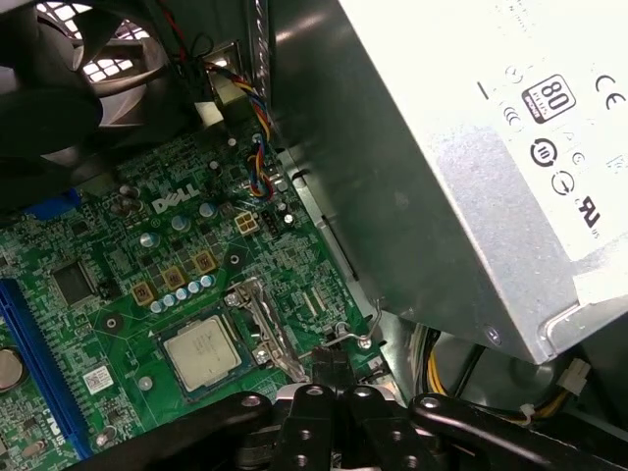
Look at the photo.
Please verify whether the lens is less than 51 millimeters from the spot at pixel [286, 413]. No
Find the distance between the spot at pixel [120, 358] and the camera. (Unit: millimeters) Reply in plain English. Relative to the camera, the spot at pixel [120, 358] sits at a depth of 212 millimeters.
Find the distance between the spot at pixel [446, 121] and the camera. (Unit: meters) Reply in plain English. Along the camera's viewing axis, the spot at pixel [446, 121] is 0.088 meters out.
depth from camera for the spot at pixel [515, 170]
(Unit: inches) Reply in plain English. In camera coordinates, the spot at pixel [515, 170] has a depth of 3.5 inches.
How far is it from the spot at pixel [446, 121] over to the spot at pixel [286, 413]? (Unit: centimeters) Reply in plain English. distance from the spot at pixel [446, 121] to the spot at pixel [286, 413] is roughly 8.7 centimeters
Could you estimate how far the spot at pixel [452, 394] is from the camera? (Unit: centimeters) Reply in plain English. The spot at pixel [452, 394] has a depth from the camera of 23.7 centimeters.
